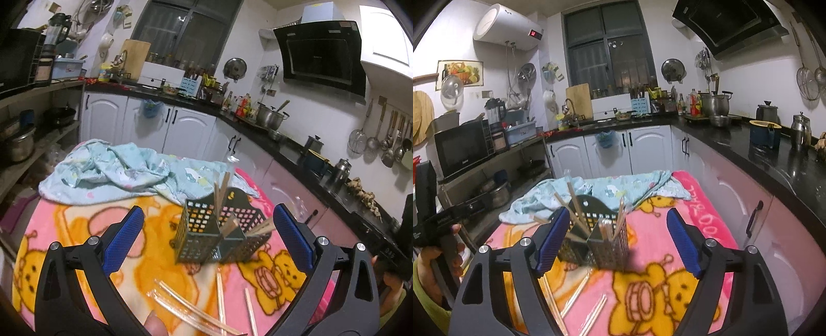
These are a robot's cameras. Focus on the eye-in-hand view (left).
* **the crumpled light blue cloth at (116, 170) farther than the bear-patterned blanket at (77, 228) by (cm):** 18
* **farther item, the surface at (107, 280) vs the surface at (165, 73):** surface at (165, 73)
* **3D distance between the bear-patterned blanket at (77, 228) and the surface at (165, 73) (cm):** 180
